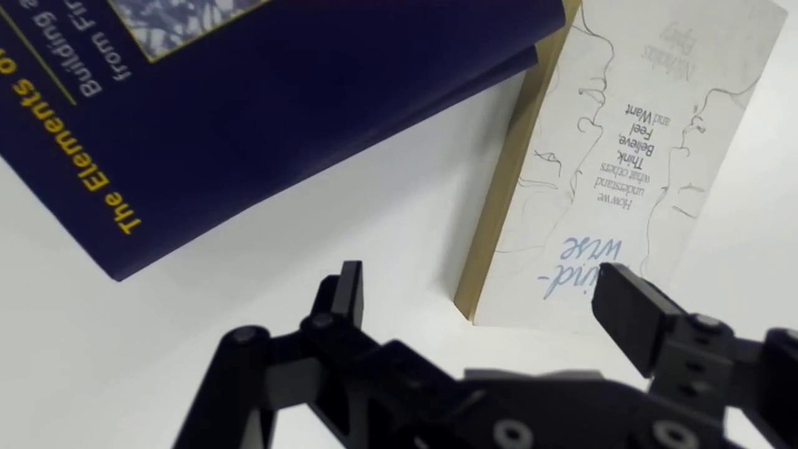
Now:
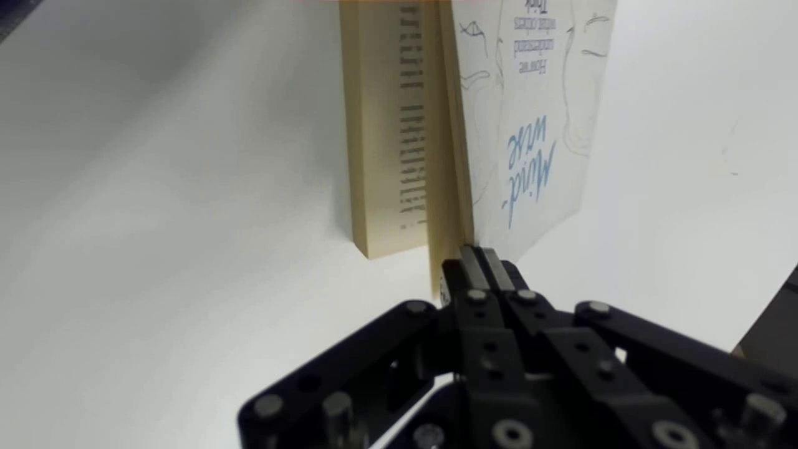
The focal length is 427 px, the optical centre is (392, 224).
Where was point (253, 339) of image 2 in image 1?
hidden
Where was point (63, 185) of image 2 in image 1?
[323, 241]
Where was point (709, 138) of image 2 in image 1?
[796, 323]
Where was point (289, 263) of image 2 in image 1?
[437, 336]
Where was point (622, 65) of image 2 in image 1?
[731, 246]
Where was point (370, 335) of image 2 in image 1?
on the gripper
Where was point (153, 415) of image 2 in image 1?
[295, 431]
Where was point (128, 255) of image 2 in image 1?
hidden
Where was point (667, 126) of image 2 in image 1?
[760, 304]
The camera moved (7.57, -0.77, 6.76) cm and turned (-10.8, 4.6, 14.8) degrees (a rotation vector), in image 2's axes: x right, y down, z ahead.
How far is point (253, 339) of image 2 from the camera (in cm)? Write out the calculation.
Same point in image 1: hidden, so can't triangulate
Depth by eye ≈ 24.5 cm
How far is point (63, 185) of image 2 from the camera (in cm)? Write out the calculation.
Same point in image 1: (323, 241)
Lens distortion: small
Corrected for the turn = (323, 241) rotated by (10.8, -4.6, -14.8) degrees = (283, 183)
Disparity in x = 283 - 63 = 220 px
Pixels from centre = 283 - 392 = -109 px
Depth = (focal length · move right - pixels from centre · move ahead) / disparity = (427 · 7.57 - (-109) · 6.76) / 220 = (3232.39 - (-736.84)) / 220 = 3969.23 / 220 = 18.0 cm
